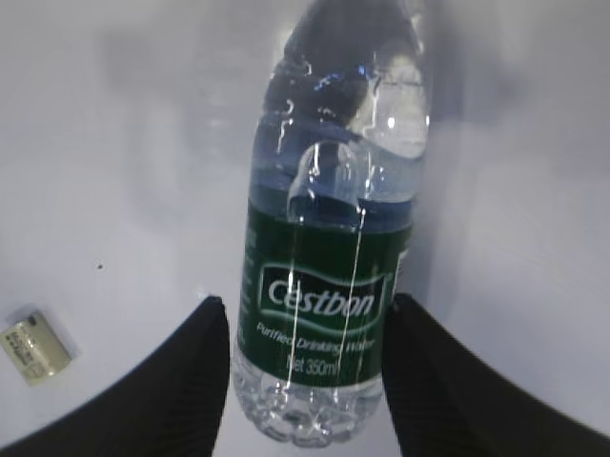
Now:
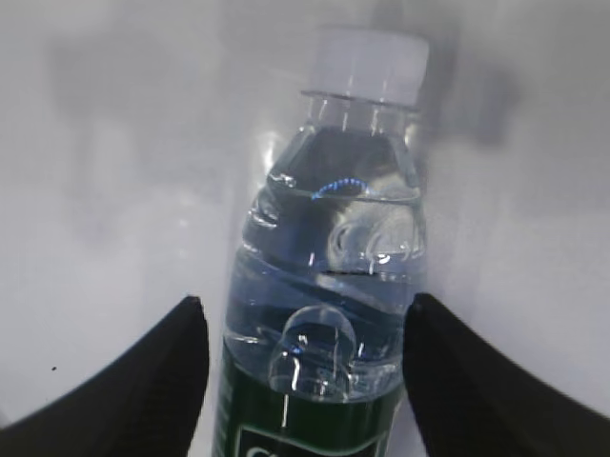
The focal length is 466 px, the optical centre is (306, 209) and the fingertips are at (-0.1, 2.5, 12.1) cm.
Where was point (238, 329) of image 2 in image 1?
[260, 176]
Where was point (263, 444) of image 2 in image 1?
[283, 276]
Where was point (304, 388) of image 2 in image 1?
[317, 219]
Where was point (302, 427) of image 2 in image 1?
[316, 255]
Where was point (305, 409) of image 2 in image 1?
[318, 238]
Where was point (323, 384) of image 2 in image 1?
[335, 214]
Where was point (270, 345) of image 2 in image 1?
[287, 180]
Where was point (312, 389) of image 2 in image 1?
[324, 220]
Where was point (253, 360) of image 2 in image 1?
[272, 200]
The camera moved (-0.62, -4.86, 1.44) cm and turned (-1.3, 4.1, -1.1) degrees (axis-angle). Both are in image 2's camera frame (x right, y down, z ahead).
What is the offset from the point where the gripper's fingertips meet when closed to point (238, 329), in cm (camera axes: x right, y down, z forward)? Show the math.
In image 1: (260, 176)
Lens distortion: small
Corrected for the turn = (260, 176) rotated by (1.3, -4.1, 1.1) degrees = (227, 164)
Parallax in y = 164 - 329 = -165 px
Pixels from centre = 164 - 209 = -45 px
Depth = (focal length * move down - pixels from centre * move ahead) / parallax = (466 * (-4.86) - (-45) * 1.44) / (-165) = (-2264.76 - (-64.8)) / (-165) = -2199.96 / (-165) = 13.3 cm
Right of the camera = (x - centre x) * depth / focal length = (238 - 306) * 13.3 / 466 = -1.9 cm
Down from the camera = (y - centre y) * depth / focal length = (329 - 209) * 13.3 / 466 = 3.4 cm
From the fingertips = (right, down, depth) - fingertips = (-1.9, 3.4, 13.3) - (-0.1, 2.5, 12.1) = (-1.8, 0.9, 1.2) cm
Between the fingers? maybe
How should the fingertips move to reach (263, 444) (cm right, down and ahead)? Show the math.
In image 1: (283, 276)
Lens distortion: small
Corrected for the turn = (283, 276) rotated by (1.3, -4.1, 1.1) degrees = (248, 265)
Parallax in y = 265 - 444 = -179 px
Pixels from centre = 265 - 209 = 56 px
Depth = (focal length * move down - pixels from centre * move ahead) / parallax = (466 * (-4.86) - 56 * 1.44) / (-179) = (-2264.76 - 80.64) / (-179) = -2345.4 / (-179) = 13.1 cm
Right of the camera = (x - centre x) * depth / focal length = (263 - 306) * 13.1 / 466 = -1.2 cm
Down from the camera = (y - centre y) * depth / focal length = (444 - 209) * 13.1 / 466 = 6.6 cm
From the fingertips = (right, down, depth) - fingertips = (-1.2, 6.6, 13.1) - (-0.1, 2.5, 12.1) = (-1.1, 4.1, 1.0) cm
Between the fingers? no
